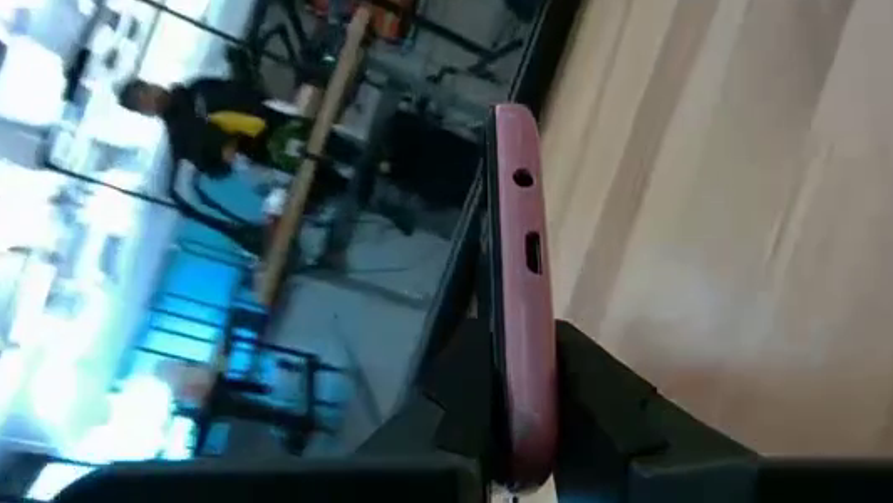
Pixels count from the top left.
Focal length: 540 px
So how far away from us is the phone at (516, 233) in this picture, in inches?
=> I'd estimate 3.6 in.
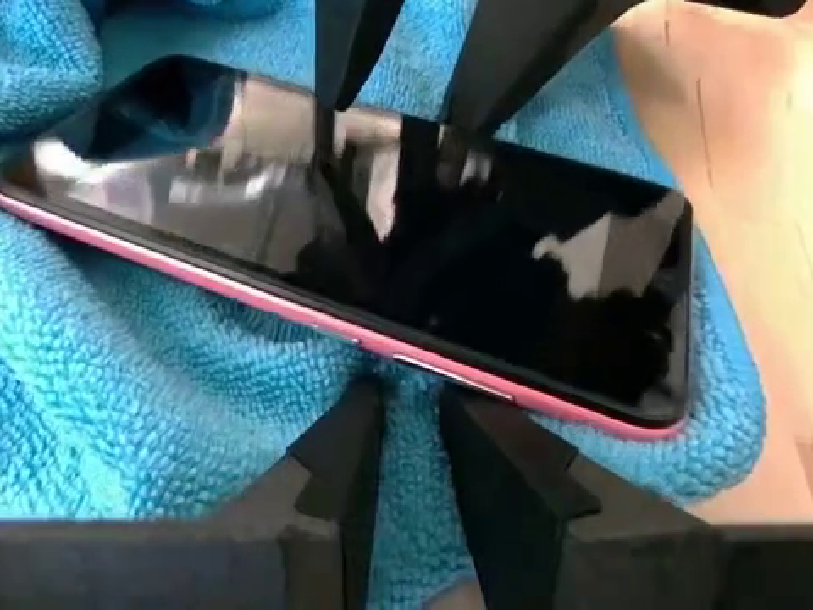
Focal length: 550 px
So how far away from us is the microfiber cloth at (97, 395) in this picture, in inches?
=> I'd estimate 3.5 in.
